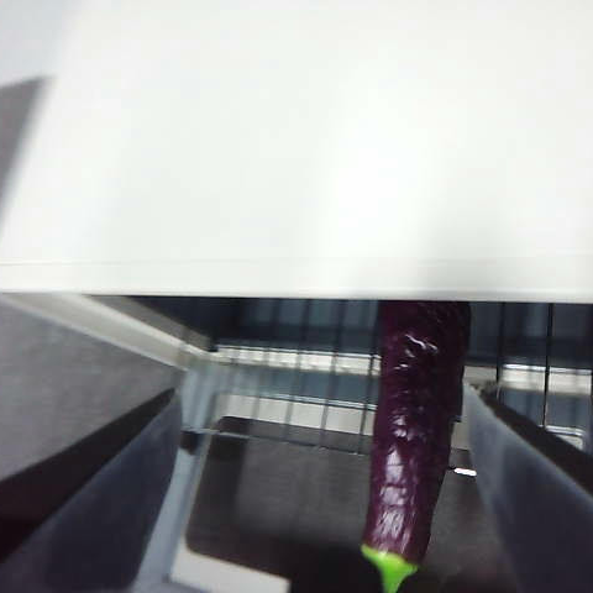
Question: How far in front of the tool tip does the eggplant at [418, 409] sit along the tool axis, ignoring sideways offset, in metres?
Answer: ~0.101 metres.

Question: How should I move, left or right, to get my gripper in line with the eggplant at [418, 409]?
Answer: Right.

